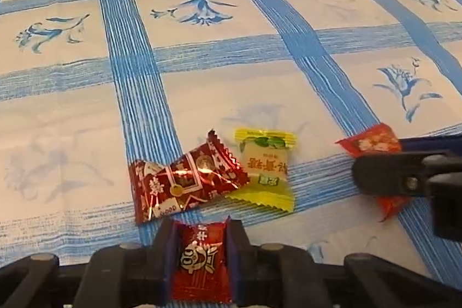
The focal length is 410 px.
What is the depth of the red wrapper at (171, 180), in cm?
19.0
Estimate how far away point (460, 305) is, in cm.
6.3
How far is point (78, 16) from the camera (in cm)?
29.8
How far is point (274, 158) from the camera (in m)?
0.198
